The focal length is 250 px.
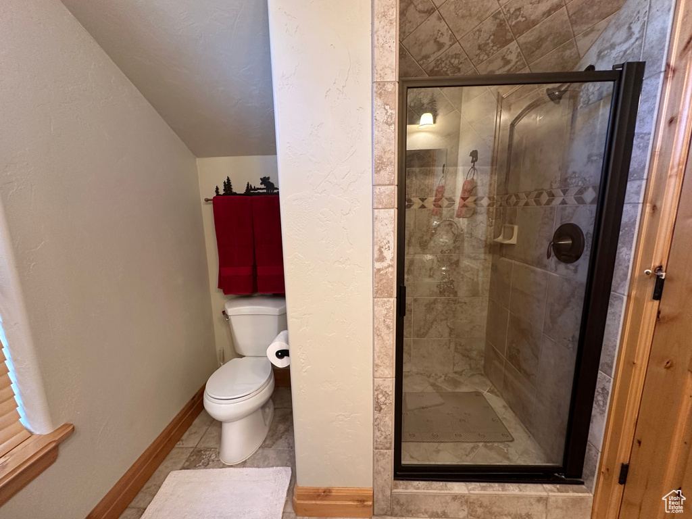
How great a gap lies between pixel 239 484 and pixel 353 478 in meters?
0.61

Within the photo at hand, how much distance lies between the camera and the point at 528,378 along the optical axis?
1.35 m

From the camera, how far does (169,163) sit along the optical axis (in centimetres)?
144

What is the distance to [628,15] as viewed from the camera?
87cm

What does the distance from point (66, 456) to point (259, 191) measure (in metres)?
1.49

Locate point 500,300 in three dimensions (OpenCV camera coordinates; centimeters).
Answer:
(99, 26, 158)

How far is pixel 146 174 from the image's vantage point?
1281mm

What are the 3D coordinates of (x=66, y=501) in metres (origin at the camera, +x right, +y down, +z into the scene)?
(-1.02, 0.88, 0.90)

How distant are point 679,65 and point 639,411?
3.65 ft

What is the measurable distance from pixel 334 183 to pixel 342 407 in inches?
33.4

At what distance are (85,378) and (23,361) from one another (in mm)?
215

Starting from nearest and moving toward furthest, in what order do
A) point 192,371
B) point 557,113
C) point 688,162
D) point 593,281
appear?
point 688,162 < point 593,281 < point 557,113 < point 192,371

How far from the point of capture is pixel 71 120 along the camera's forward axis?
0.96 m

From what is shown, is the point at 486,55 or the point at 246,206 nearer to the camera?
the point at 486,55

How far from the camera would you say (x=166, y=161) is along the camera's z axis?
142 centimetres

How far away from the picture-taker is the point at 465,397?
160cm

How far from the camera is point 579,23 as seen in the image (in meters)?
1.03

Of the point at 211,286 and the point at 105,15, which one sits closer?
the point at 105,15

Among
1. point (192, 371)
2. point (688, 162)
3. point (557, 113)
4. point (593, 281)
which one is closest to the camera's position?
point (688, 162)

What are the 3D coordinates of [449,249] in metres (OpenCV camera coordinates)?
(0.69, -0.07, 1.64)

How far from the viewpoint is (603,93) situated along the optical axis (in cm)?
90

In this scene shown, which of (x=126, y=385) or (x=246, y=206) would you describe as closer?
(x=126, y=385)

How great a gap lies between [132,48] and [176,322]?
1.36 m
